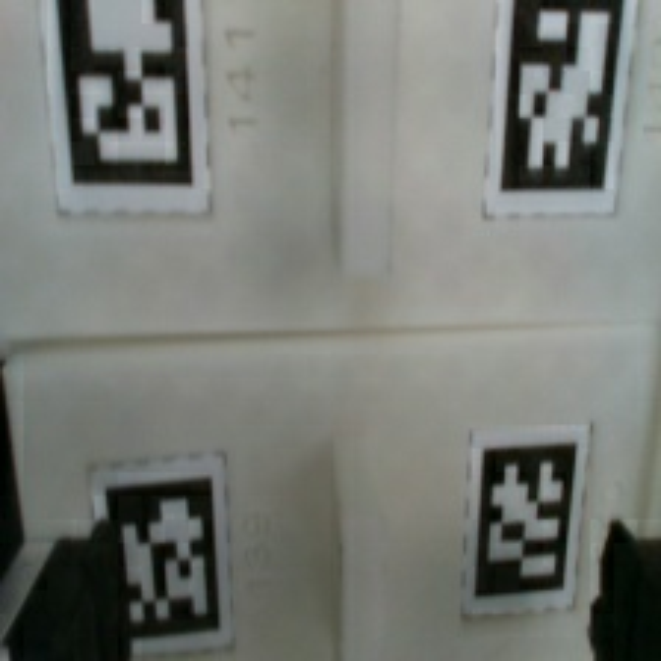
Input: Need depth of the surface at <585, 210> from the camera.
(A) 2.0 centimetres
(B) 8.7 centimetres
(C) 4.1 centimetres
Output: (B) 8.7 centimetres
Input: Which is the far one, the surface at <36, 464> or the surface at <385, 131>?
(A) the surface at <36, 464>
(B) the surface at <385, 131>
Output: (A) the surface at <36, 464>
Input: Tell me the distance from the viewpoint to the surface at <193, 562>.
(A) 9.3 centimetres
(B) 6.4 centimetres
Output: (A) 9.3 centimetres
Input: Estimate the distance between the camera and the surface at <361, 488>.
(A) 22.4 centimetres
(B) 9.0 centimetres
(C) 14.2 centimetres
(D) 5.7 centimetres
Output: (B) 9.0 centimetres
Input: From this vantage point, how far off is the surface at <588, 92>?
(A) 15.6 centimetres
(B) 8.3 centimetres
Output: (B) 8.3 centimetres
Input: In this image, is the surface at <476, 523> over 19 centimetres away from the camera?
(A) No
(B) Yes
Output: (A) No
